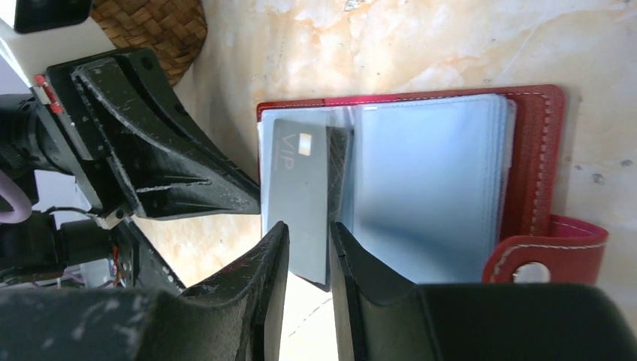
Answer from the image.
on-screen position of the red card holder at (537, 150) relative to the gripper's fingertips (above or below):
above
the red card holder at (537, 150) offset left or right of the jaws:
right: 8 cm
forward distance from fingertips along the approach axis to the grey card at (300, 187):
3 cm
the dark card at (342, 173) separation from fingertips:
3 cm
